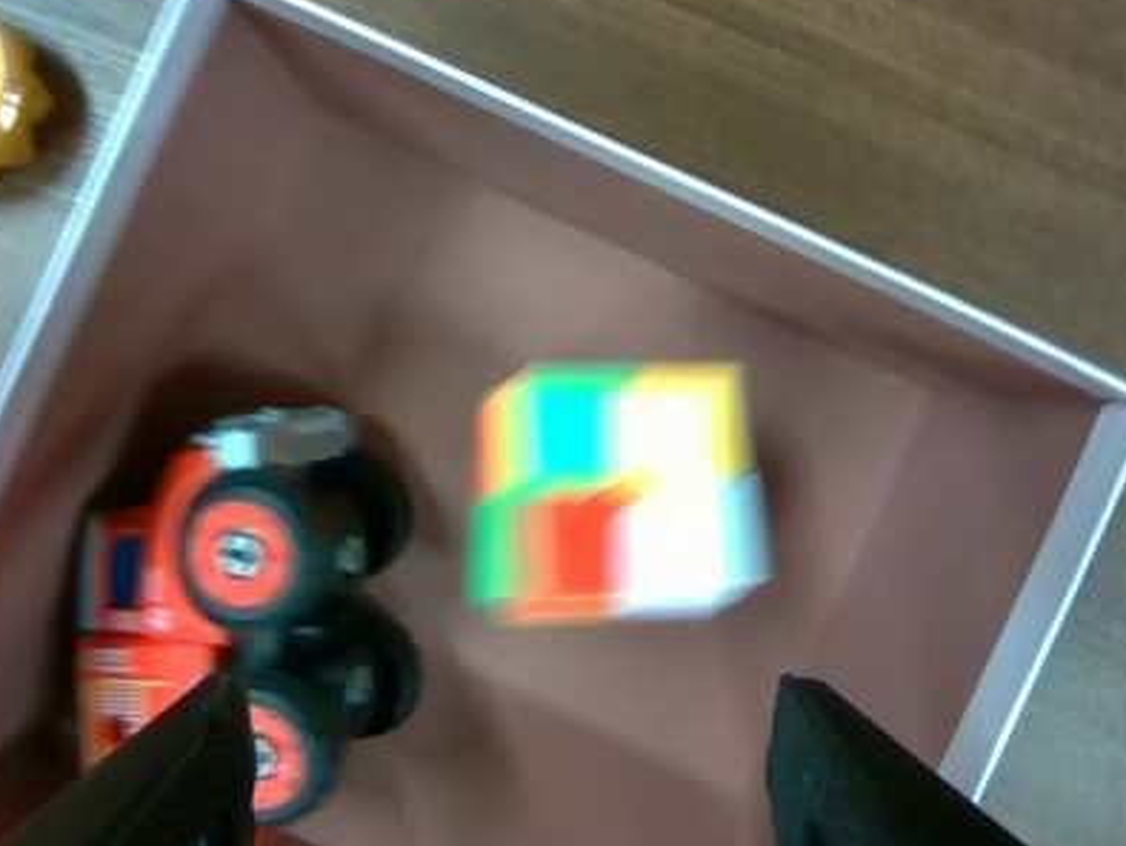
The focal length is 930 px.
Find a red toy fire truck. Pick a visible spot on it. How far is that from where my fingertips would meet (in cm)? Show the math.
Where the fingertips would meet: at (518, 717), depth ≈ 9.5 cm
Red toy fire truck: at (227, 567), depth ≈ 19.3 cm
Forward = object depth - fingertip depth = 19.3 - 9.5 = 9.8 cm
Right of the fingertips ≈ -6.1 cm
Down from the fingertips ≈ 0.5 cm
Total distance = √(forward² + right² + down²) = √(9.8² + (-6.1)² + 0.5²) = 11.6 cm
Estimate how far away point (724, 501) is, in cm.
20.5
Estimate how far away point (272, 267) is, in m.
0.26
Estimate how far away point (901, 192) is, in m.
0.26
